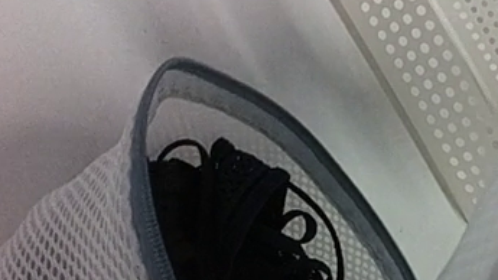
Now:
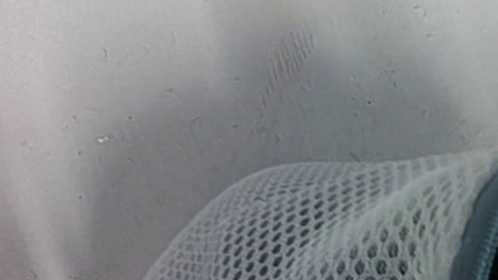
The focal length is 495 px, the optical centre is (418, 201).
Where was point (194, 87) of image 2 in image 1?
[10, 217]
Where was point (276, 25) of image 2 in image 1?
[63, 141]
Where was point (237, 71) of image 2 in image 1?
[41, 193]
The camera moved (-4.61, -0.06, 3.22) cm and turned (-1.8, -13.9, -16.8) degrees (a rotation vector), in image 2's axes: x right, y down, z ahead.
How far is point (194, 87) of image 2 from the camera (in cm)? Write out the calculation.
Match in image 1: (10, 217)
Lens distortion: too large to triangulate
Depth by eye ≈ 18.7 cm
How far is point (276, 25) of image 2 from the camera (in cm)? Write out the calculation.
Match in image 1: (63, 141)
Lens distortion: too large to triangulate
Depth by eye ≈ 21.3 cm
